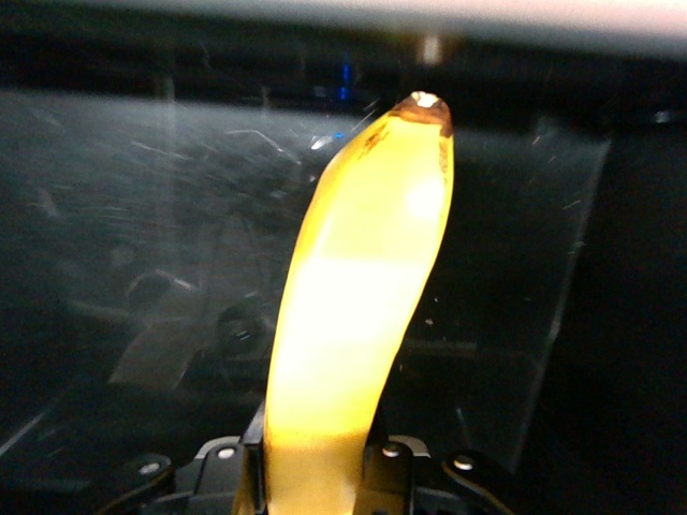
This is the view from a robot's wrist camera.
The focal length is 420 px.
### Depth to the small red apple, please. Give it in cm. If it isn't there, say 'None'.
None

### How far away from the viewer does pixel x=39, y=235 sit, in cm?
18.1 centimeters

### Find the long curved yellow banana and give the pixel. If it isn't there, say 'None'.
x=360, y=311

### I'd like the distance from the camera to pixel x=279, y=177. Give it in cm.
17.1 centimeters

